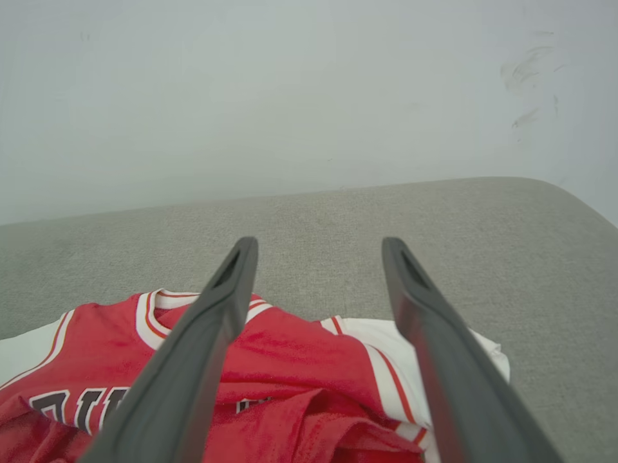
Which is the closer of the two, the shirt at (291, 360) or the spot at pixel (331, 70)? the shirt at (291, 360)
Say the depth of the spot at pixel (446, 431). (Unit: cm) 6.2 cm
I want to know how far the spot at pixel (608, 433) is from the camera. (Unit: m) 0.187 m
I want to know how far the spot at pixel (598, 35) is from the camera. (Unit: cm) 48.6 cm
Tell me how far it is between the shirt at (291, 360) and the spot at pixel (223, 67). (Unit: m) 0.514 m
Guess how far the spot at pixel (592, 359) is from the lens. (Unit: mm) 223 mm
